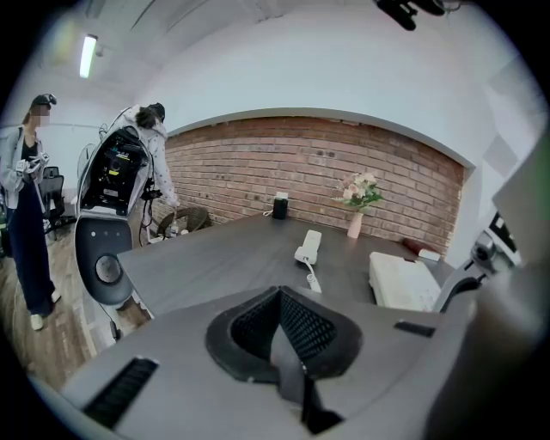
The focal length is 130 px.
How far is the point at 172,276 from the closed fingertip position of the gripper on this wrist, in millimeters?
209

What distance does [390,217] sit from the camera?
65.6 cm

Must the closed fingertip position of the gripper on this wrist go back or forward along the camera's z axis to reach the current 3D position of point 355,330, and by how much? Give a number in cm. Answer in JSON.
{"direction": "back", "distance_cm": 6.3}

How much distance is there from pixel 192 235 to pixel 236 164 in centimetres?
75.3

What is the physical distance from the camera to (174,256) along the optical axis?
0.23 meters

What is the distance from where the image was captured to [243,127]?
858 millimetres

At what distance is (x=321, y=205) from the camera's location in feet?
2.58

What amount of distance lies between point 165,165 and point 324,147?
40.65 inches

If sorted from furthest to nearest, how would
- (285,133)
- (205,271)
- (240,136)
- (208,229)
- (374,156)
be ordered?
(240,136) > (285,133) > (374,156) > (208,229) > (205,271)

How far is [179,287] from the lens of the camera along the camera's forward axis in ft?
0.53

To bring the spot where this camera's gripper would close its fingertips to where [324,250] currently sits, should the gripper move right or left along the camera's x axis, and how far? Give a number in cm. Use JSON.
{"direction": "right", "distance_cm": 14.8}

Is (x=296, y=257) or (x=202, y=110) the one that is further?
(x=202, y=110)

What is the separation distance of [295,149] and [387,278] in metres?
0.83

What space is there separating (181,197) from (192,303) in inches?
56.85

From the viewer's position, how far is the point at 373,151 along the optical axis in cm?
62.6

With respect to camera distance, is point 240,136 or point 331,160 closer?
point 331,160

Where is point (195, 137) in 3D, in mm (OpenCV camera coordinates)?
(-813, -837, 1025)

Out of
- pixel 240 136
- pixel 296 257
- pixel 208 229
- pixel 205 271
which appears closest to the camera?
pixel 205 271

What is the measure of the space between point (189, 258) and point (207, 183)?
1006 mm

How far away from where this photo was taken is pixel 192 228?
3.391 ft

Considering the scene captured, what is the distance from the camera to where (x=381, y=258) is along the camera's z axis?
233mm

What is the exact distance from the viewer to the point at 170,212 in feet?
4.31

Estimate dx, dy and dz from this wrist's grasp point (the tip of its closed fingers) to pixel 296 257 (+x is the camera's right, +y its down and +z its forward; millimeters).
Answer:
(34, 25, 161)

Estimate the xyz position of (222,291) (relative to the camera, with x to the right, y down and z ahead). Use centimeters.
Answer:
(-8.8, 11.3, 18.1)

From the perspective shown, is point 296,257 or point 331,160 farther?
point 331,160

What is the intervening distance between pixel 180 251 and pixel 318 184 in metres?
0.77

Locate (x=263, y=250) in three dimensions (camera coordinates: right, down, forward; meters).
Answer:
(-0.038, 0.081, 0.349)
